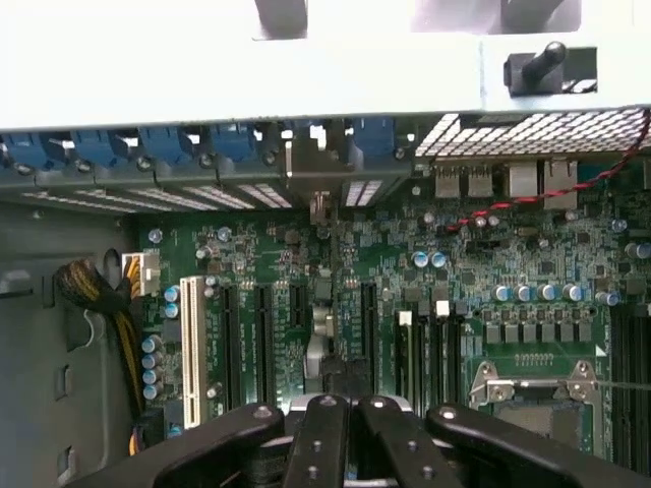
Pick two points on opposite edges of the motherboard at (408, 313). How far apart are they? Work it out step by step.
Real span ≈ 27.5 cm
Edge pixels: (143, 303), (612, 322)
Span in the image = sqrt((612 - 143)^2 + (322 - 303)^2) = 469 px
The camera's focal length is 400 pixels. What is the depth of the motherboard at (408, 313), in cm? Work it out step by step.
Distance from the camera = focal length * real span / span in the image = 400 * 27.5 / 469 = 23.5 cm
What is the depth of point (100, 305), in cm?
17.6
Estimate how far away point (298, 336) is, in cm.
23.6
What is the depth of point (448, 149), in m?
0.183
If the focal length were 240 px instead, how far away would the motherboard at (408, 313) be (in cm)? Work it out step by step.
Distance from the camera = focal length * real span / span in the image = 240 * 27.5 / 469 = 14.1 cm
